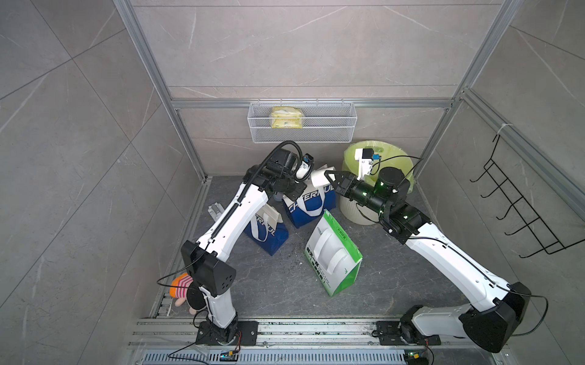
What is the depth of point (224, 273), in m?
0.47
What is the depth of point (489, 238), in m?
0.80
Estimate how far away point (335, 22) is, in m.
0.73
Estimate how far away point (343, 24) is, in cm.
73.3
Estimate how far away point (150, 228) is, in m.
0.83
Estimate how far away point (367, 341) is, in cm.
74.2
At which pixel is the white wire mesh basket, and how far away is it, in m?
(320, 123), 0.906 m
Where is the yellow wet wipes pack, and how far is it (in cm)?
(282, 117), 88.8 cm
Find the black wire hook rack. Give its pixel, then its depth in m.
(534, 225), 0.651 m
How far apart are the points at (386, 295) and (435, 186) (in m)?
0.62
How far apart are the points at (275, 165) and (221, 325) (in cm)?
46.7
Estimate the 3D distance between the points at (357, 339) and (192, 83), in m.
1.13
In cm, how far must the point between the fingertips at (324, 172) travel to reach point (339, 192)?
10.1
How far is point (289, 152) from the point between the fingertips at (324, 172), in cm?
12.8
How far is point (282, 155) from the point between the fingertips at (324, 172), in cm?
14.7
